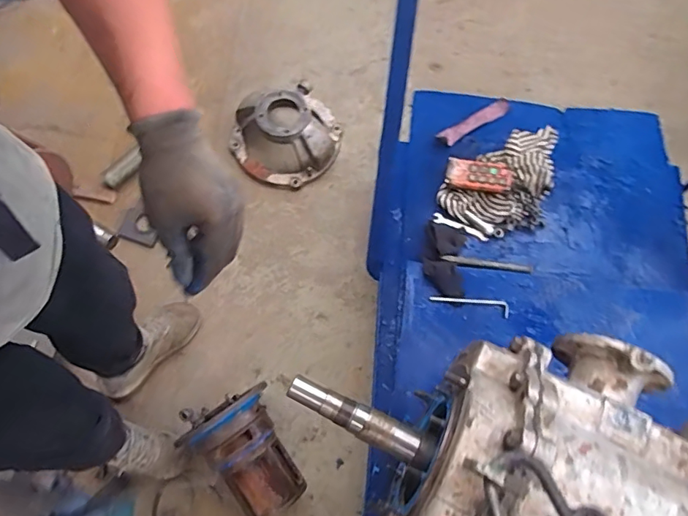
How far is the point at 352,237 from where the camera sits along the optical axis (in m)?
1.451

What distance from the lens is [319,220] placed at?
4.856 ft

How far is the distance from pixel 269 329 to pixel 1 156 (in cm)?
87.6

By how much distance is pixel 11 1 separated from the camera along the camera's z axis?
64.66 inches

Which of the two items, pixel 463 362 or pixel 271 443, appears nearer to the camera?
pixel 463 362

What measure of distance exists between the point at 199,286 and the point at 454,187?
0.881m

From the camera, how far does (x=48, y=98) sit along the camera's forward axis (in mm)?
1568

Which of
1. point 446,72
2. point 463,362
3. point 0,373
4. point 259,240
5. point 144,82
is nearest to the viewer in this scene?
point 144,82

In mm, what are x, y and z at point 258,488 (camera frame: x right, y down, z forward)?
(-195, 526, 1153)

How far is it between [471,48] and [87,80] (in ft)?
4.005

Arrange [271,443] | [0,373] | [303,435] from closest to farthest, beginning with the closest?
[0,373] → [271,443] → [303,435]

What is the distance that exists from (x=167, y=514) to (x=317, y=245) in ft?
2.544

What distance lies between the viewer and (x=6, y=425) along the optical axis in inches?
25.28

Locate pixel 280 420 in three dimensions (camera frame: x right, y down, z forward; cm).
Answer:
(-16.2, 41.7, 129.4)

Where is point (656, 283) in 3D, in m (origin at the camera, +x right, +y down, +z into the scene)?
(0.748, 0.062, 1.202)

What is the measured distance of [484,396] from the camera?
759 millimetres

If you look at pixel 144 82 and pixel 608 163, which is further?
pixel 608 163

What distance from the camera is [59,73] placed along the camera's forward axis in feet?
5.198

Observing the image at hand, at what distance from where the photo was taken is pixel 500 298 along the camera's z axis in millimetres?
1174

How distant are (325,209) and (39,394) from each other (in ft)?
3.100

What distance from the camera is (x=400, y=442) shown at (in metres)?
0.858

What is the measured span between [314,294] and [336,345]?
15.6cm

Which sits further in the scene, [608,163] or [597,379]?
[608,163]
